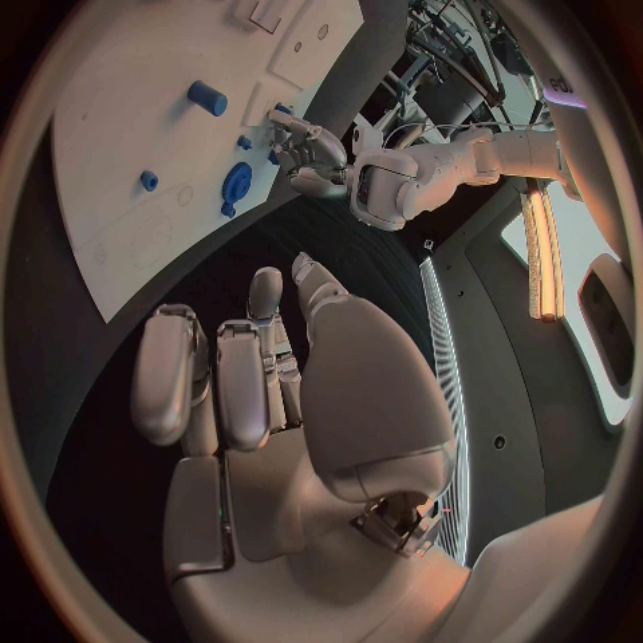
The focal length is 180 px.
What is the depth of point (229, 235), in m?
0.359
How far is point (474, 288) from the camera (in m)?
1.499
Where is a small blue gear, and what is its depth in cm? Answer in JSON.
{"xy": [237, 181], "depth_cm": 22.9}
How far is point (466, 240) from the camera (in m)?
1.965
